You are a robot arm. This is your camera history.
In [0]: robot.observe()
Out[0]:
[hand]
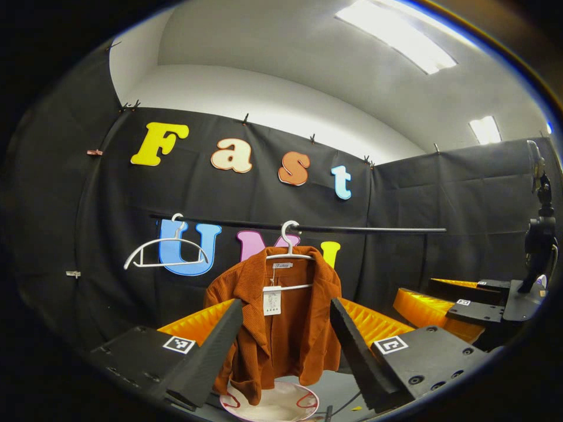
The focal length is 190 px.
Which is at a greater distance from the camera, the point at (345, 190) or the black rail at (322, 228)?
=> The point at (345, 190)
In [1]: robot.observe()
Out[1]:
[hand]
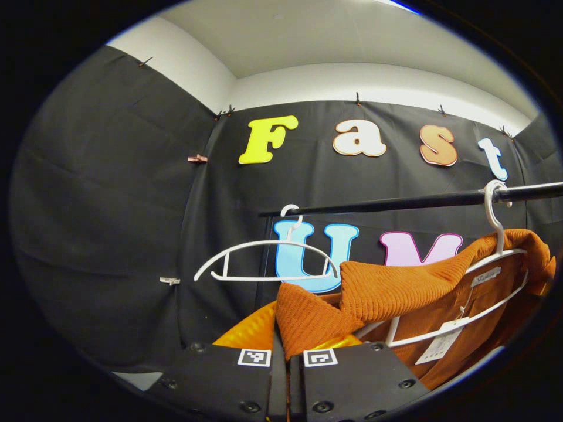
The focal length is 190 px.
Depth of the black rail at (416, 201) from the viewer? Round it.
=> ~19 cm
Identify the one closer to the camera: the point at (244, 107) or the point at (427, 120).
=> The point at (427, 120)
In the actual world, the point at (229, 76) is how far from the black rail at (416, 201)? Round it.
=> ~238 cm
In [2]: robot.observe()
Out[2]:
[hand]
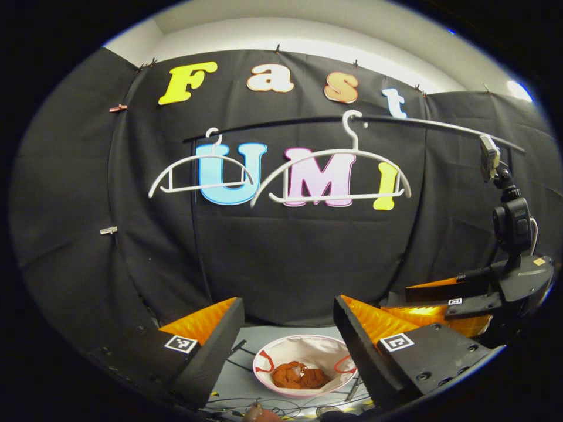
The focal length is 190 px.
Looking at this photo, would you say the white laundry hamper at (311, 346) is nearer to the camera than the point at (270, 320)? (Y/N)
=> Y
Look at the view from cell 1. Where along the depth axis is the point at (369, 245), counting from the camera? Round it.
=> ~60 cm
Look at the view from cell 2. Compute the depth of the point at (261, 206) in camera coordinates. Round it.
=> ~82 cm
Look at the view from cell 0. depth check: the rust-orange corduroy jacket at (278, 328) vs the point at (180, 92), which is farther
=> The point at (180, 92)
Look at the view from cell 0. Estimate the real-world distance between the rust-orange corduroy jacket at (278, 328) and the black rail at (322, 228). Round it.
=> ~34 cm
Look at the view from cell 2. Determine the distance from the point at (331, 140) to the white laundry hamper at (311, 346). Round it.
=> ~104 cm
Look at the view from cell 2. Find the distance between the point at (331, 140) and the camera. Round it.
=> ~82 cm
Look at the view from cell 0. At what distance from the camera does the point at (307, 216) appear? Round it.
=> ~109 cm
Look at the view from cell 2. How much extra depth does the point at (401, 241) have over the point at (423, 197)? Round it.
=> ~13 cm
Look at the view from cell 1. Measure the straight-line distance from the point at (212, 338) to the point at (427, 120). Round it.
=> ~170 cm
